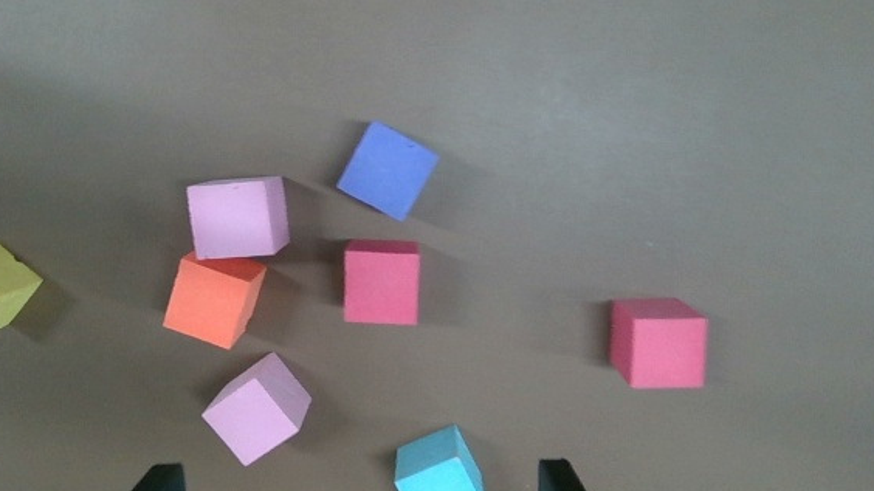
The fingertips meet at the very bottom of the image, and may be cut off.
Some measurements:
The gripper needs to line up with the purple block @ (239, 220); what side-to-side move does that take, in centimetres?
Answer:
That's 11.6 centimetres to the left.
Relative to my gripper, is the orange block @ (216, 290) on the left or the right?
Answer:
That's left.
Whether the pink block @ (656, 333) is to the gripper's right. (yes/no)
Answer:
yes
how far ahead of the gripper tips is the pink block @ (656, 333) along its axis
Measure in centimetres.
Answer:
Looks like 31.4 centimetres.
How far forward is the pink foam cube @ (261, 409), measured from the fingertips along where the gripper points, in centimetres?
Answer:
About 32.7 centimetres, forward only.
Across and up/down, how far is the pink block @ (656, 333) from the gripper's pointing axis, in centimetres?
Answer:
To line the gripper up with the pink block @ (656, 333) in its own frame, it should move 21.8 centimetres to the right and 4.5 centimetres down.
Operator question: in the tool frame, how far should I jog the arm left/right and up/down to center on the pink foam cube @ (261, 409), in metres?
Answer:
Go 0.105 metres to the left and 0.112 metres down.
